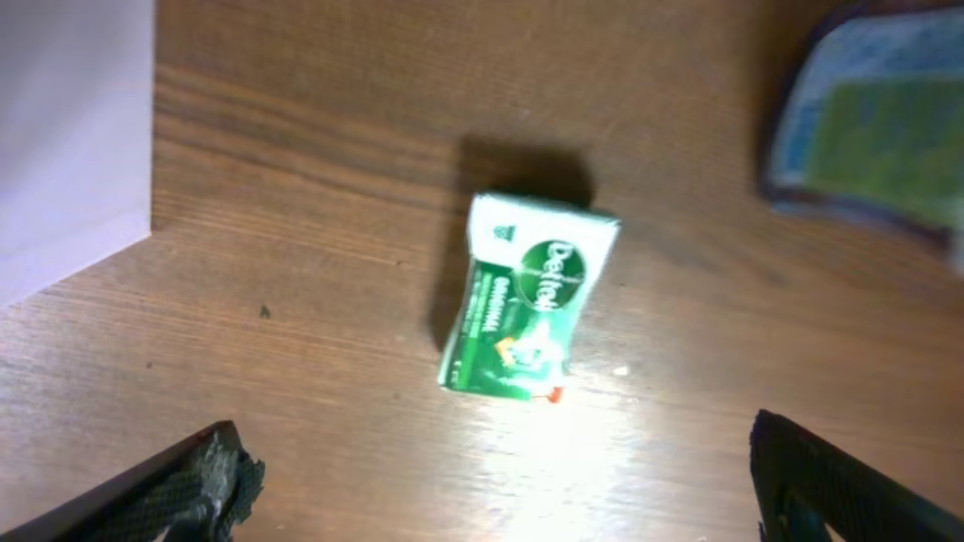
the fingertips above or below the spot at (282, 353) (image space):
Below.
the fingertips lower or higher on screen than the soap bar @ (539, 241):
Lower.
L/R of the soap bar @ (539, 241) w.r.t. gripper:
Right.
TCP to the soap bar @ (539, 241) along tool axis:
10.1 cm.
